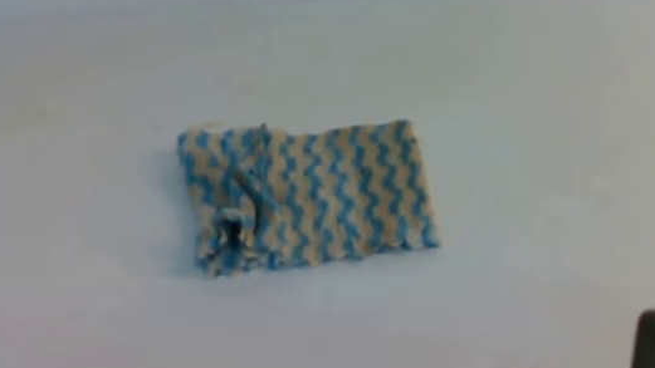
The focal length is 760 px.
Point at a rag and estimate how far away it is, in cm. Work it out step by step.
Position in the image: (303, 194)
Opposite edges: (191, 204), (426, 178)
Apparent span = sqrt((426 - 191)^2 + (204 - 178)^2) = 236 px
Real span ≈ 12.4 cm
Depth = focal length * real span / apparent span = 760 * 12.4 / 236 = 39.9 cm
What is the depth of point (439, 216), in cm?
39.2
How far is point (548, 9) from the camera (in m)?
0.552
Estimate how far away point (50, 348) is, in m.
0.335
